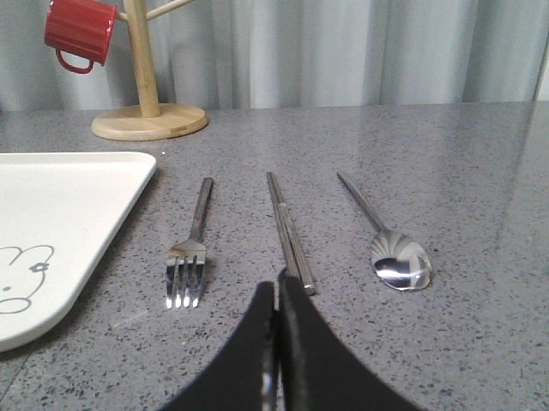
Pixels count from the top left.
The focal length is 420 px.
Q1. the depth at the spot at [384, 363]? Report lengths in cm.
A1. Looks like 20.5 centimeters.

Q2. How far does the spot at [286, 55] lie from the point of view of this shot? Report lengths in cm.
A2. Roughly 62.5 centimeters from the viewpoint.

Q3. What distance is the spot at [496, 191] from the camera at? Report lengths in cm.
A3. 37.7 centimeters or so.

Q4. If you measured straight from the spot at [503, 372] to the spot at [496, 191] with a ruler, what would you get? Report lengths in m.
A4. Close to 0.217 meters.

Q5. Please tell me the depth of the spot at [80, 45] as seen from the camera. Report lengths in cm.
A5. About 49.1 centimeters.

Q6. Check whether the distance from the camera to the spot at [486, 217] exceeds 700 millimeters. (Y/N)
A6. N

